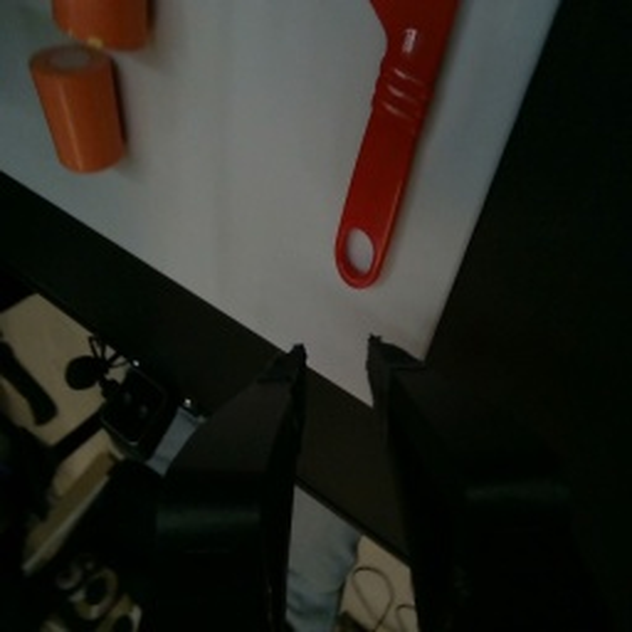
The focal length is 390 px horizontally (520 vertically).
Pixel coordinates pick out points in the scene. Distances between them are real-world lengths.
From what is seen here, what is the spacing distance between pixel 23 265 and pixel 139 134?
219 millimetres

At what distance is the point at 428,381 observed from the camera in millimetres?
103

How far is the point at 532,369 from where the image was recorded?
0.172 m

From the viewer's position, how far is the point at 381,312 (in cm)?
19.0

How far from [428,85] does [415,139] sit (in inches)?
0.60

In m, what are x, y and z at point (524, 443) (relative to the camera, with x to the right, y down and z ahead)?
(0.040, 0.019, 0.075)

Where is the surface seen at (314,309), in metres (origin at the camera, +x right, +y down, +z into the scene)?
(-0.002, -0.002, 0.208)

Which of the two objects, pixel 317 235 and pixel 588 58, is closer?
pixel 588 58

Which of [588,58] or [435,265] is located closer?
[588,58]

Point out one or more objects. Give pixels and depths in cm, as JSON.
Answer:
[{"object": "knife", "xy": [396, 137], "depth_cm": 15.1}]

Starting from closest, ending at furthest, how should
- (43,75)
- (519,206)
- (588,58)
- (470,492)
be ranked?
(470,492)
(588,58)
(519,206)
(43,75)

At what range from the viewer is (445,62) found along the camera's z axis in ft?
0.451

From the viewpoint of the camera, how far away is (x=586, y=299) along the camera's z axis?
0.494 feet

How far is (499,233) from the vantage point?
154mm

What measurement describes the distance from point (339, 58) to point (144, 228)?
0.515 feet

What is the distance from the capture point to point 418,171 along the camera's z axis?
15.7cm

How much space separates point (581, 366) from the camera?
0.530 feet

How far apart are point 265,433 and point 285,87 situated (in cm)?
12.4
